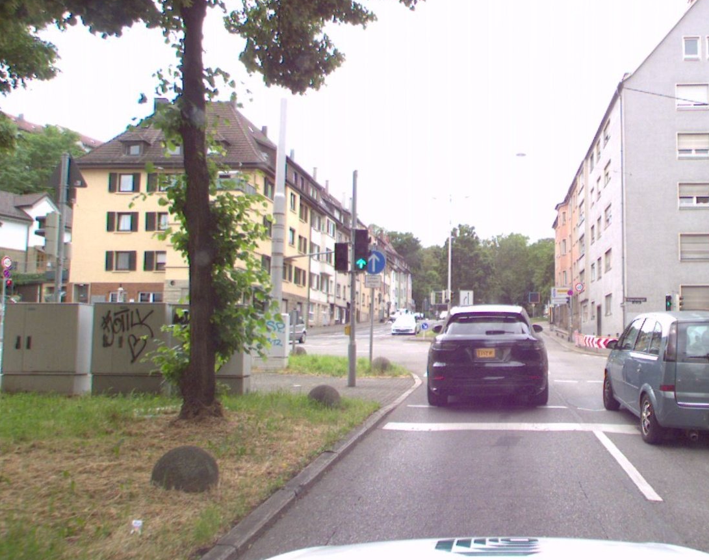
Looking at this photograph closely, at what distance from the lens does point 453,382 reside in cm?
935

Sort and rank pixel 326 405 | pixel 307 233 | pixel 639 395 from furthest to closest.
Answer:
1. pixel 307 233
2. pixel 326 405
3. pixel 639 395

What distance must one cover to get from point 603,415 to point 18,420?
23.6 ft

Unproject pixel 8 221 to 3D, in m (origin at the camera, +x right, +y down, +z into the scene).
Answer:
(-31.23, -5.26, 67.13)

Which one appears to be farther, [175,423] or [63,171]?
[63,171]

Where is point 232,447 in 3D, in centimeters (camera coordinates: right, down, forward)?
(-109, 159, 634)

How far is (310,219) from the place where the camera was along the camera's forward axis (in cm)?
6298

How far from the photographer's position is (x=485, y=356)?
9215mm

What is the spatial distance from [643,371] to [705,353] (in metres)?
0.88

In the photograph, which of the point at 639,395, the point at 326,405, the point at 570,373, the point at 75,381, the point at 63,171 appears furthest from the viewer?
the point at 570,373

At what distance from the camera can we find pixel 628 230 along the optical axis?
31063 mm

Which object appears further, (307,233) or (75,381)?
(307,233)

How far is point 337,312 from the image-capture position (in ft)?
241

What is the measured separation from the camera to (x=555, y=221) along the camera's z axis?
6654 centimetres

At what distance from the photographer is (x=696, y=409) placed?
623 cm

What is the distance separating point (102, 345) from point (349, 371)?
6.01 meters

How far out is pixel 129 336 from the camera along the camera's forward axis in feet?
34.2

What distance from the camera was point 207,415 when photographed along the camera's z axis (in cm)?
736

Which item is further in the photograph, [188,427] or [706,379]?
[188,427]

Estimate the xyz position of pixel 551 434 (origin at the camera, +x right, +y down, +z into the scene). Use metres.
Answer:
(2.43, 1.87, 7.32)

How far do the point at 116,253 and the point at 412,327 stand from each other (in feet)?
76.2

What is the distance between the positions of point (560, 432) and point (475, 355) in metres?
2.15

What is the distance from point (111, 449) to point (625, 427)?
19.2 feet
